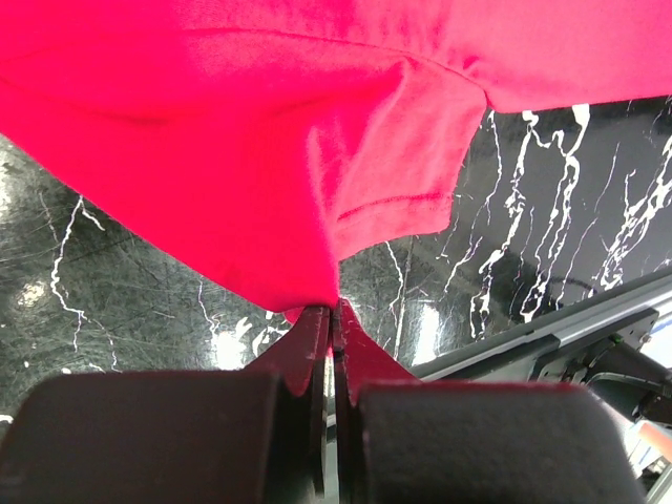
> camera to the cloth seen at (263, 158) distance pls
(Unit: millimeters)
154 millimeters
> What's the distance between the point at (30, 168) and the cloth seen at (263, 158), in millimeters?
78 millimeters
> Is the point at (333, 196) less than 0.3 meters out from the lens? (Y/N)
Y
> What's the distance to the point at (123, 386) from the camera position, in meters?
0.03 meters
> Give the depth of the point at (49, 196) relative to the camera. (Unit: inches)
6 inches
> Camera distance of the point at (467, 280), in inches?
11 inches
